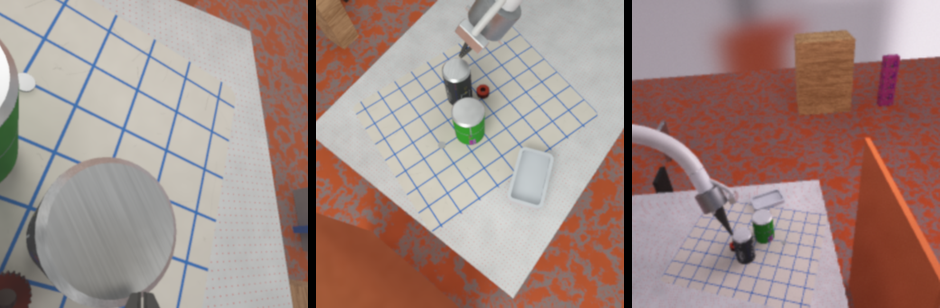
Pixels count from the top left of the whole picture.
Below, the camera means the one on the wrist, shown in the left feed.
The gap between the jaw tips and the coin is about 213 millimeters.
